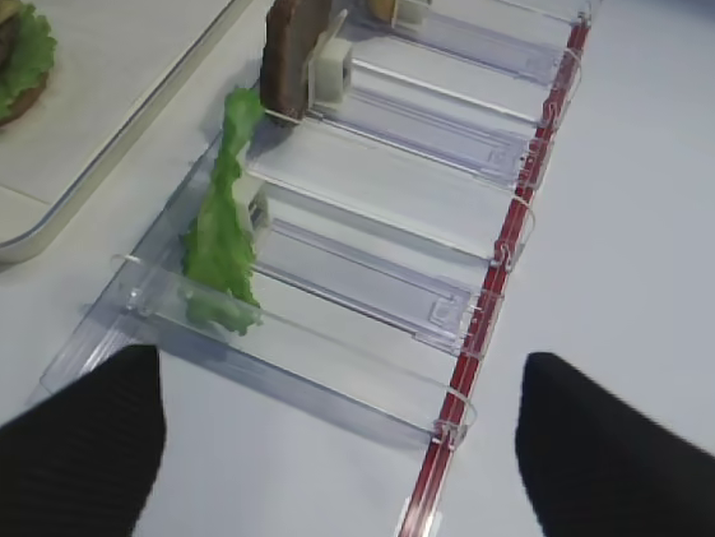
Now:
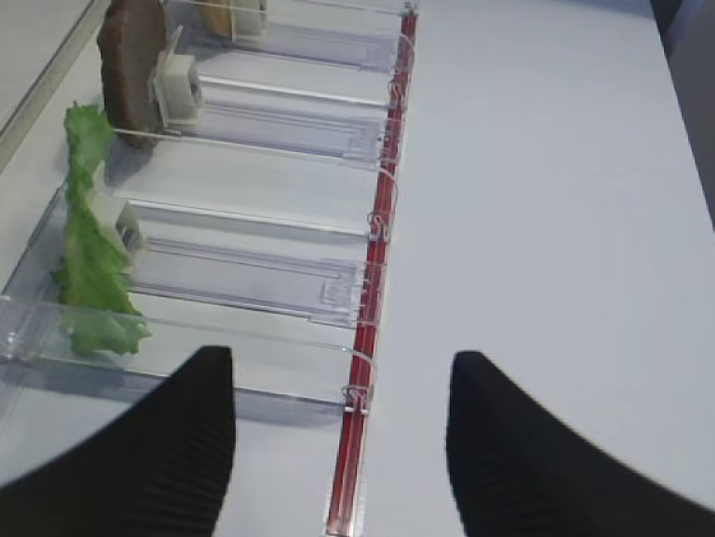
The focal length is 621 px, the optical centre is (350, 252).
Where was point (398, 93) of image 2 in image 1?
[552, 112]
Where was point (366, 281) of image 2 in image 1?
[478, 309]
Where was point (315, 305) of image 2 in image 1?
[422, 323]
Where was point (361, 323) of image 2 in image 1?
[465, 353]
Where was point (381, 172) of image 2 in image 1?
[515, 199]
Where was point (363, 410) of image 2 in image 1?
[451, 445]
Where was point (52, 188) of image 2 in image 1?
[197, 151]
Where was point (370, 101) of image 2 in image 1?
[520, 114]
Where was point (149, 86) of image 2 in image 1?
[304, 67]
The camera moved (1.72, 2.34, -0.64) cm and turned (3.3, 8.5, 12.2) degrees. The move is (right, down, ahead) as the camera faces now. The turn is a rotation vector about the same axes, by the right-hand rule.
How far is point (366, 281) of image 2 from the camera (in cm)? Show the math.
In image 1: (478, 309)
Lens distortion: small
Corrected for the turn = (478, 309) rotated by (-3.3, -8.5, -12.2) degrees = (398, 325)
Parallax in y = 325 - 281 = 44 px
Pixels from centre = 325 - 252 = 73 px
Depth = (focal length * move down - pixels from centre * move ahead) / parallax = (621 * 2.34 - 73 * (-0.64)) / 44 = (1453.14 - (-46.72)) / 44 = 1499.86 / 44 = 34.1 cm
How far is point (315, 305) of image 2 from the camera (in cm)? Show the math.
In image 1: (422, 323)
Lens distortion: small
Corrected for the turn = (422, 323) rotated by (-3.3, -8.5, -12.2) degrees = (348, 351)
Parallax in y = 351 - 305 = 46 px
Pixels from centre = 351 - 252 = 99 px
Depth = (focal length * move down - pixels from centre * move ahead) / parallax = (621 * 2.34 - 99 * (-0.64)) / 46 = (1453.14 - (-63.36)) / 46 = 1516.5 / 46 = 33.0 cm
